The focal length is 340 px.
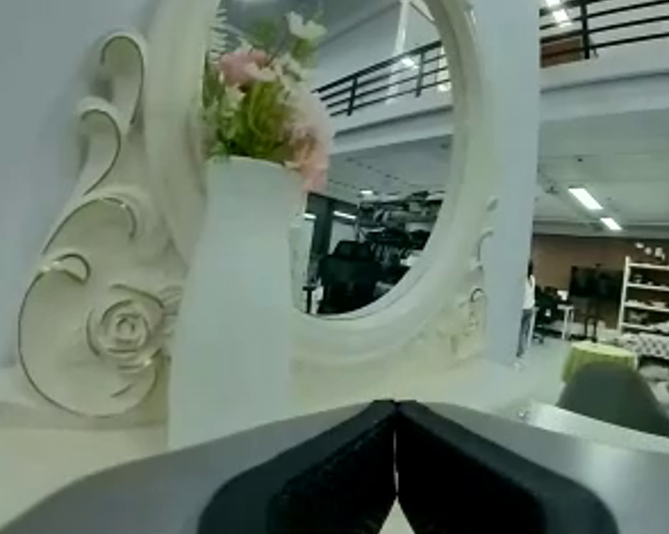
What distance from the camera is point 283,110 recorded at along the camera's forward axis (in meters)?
0.216

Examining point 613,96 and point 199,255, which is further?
point 613,96

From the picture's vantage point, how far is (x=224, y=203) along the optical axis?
0.238 m

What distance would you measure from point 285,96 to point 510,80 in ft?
2.253

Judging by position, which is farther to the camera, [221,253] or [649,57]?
[649,57]

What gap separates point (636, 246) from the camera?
4.419 metres

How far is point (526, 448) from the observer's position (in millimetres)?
71

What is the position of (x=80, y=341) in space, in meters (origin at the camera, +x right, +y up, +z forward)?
(-0.197, -0.060, 0.243)

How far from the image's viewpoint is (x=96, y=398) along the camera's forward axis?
0.848 ft

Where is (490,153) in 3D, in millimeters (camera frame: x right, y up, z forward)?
(279, 206, 556)

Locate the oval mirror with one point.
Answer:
(344, 110)

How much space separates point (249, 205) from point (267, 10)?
245 millimetres

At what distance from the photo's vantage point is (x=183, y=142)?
0.259 meters

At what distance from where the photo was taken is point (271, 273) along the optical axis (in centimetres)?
26.0

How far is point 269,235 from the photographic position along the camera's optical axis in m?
0.252

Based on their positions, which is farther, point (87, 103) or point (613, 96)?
point (613, 96)

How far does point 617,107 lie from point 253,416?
2924 mm

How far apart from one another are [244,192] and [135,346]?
149mm
